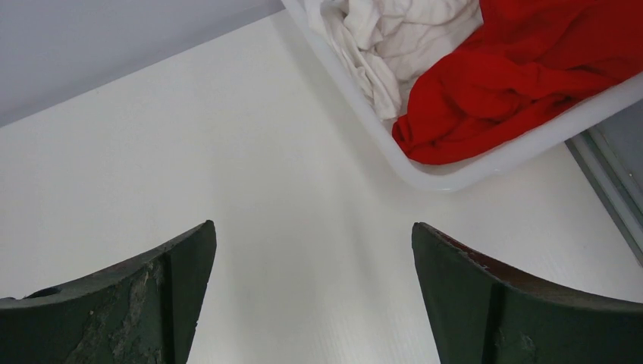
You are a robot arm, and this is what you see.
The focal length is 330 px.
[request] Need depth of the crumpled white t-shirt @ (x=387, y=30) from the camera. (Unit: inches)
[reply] Roughly 14.5 in.
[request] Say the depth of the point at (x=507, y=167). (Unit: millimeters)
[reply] 244 mm.
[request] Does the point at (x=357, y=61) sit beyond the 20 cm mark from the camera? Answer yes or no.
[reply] yes
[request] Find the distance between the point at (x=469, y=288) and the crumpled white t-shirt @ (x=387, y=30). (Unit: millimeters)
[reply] 344 mm
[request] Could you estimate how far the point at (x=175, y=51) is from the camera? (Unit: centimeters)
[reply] The depth is 49.6 cm.
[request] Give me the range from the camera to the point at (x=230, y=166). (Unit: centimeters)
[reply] I'd estimate 41.3 cm.
